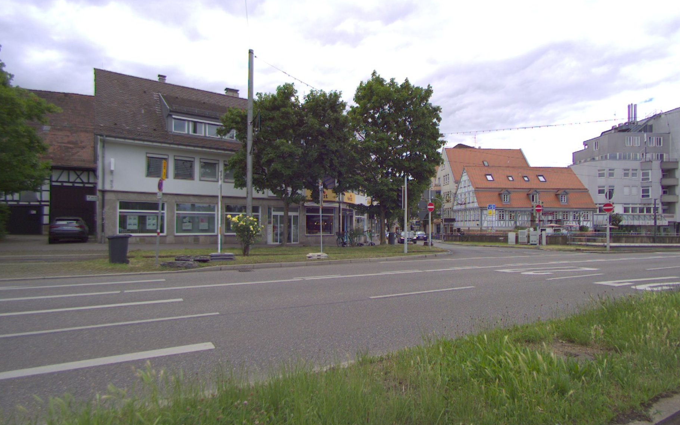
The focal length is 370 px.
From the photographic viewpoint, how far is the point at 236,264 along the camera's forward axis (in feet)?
39.8

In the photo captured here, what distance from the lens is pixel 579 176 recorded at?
68425mm

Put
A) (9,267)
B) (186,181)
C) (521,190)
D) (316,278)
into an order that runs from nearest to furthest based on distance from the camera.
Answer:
(316,278) → (9,267) → (186,181) → (521,190)

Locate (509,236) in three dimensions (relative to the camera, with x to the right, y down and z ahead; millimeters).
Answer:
(15913, 2178, 34444)

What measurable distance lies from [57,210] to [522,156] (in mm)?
75621

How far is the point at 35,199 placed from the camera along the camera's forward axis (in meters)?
33.3

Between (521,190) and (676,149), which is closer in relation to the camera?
(521,190)

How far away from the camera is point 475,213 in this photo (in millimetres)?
57174

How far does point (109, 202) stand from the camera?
74.7 feet

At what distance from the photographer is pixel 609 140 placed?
67037mm

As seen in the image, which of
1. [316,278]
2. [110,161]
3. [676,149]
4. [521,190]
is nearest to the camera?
[316,278]

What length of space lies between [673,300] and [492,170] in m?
59.4

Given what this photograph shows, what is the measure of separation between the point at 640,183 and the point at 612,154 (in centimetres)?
779

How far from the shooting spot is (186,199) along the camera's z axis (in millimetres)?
25423

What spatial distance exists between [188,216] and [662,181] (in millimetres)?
78907

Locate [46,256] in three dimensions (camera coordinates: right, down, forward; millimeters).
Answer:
(-12063, 1750, 15225)

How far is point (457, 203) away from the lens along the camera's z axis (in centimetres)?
6381

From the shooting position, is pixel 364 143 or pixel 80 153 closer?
pixel 364 143

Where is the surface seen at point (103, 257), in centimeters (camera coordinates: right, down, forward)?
(-928, 170, 1455)

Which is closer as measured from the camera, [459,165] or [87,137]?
[87,137]

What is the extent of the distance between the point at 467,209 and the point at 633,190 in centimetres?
3188

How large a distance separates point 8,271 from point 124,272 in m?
3.15

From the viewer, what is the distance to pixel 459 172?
6316cm
